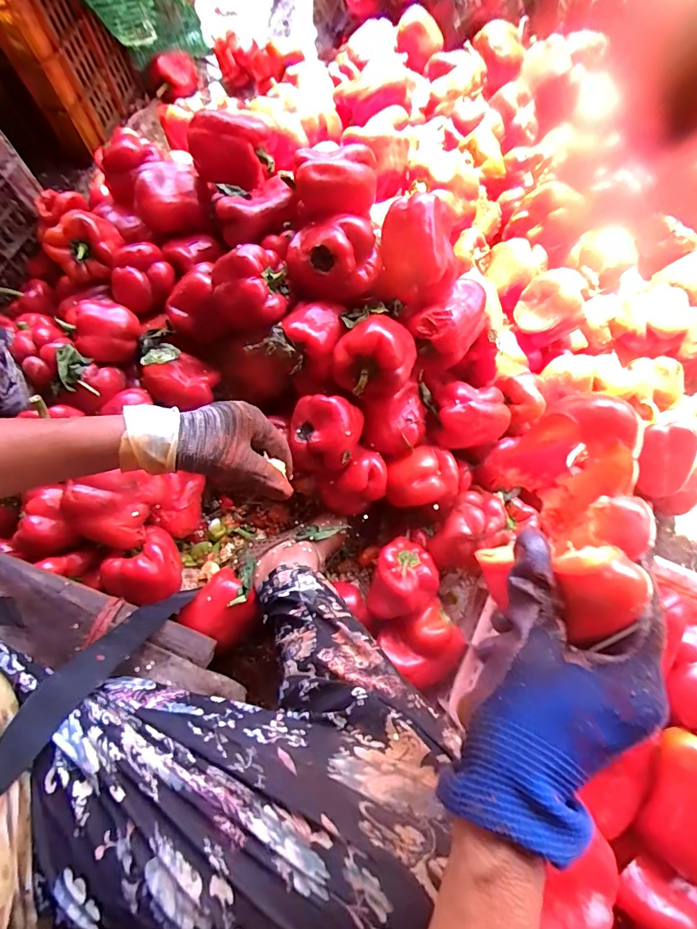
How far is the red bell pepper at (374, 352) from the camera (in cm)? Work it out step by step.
Opposite edges: (372, 314), (372, 400)
Real span ~ 10.3 cm
Span in the image = 400 - 314 = 86 px
Focal length ~ 460 px
Distance = focal length * real span / span in the image = 460 * 10.3 / 86 = 55.1 cm
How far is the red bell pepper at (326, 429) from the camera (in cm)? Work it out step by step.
Opposite edges: (324, 394), (324, 475)
Real span ~ 9.9 cm
Span in the image = 475 - 394 = 81 px
Distance = focal length * real span / span in the image = 460 * 9.9 / 81 = 56.2 cm
